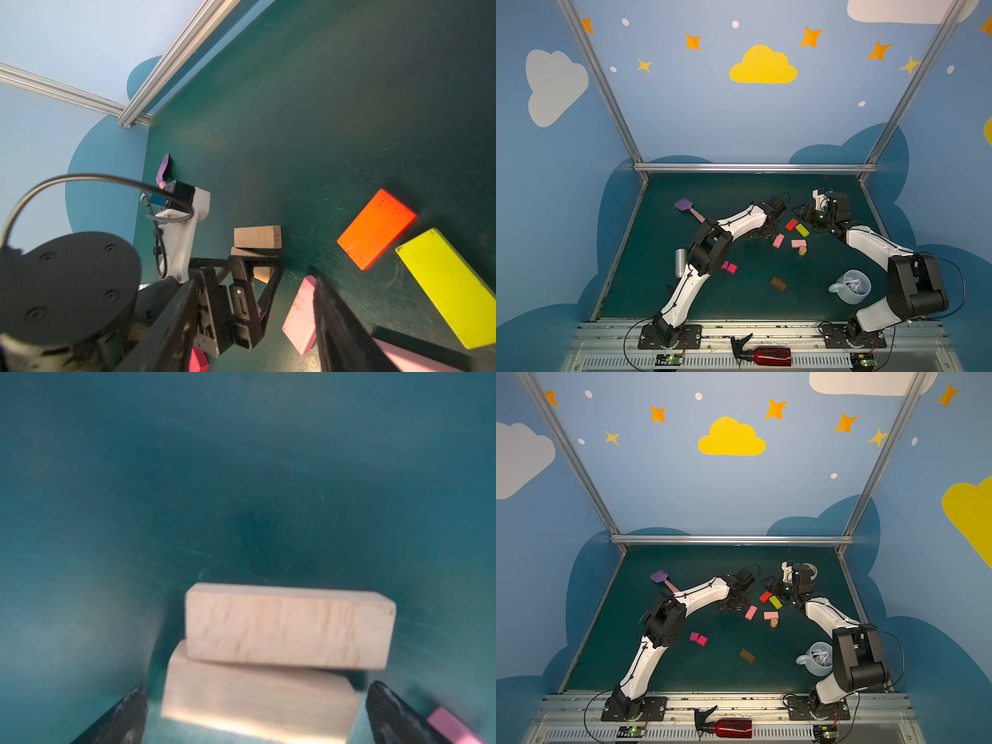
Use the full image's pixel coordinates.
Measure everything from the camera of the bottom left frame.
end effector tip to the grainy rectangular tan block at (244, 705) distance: 1 cm
